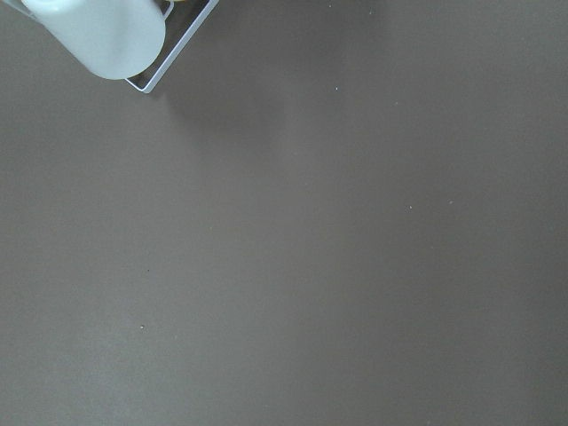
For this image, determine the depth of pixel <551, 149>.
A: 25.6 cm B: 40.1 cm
B
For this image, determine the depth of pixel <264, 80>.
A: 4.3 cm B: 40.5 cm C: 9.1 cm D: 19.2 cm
B
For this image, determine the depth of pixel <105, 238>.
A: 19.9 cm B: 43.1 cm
B
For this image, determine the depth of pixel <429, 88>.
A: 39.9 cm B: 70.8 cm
A
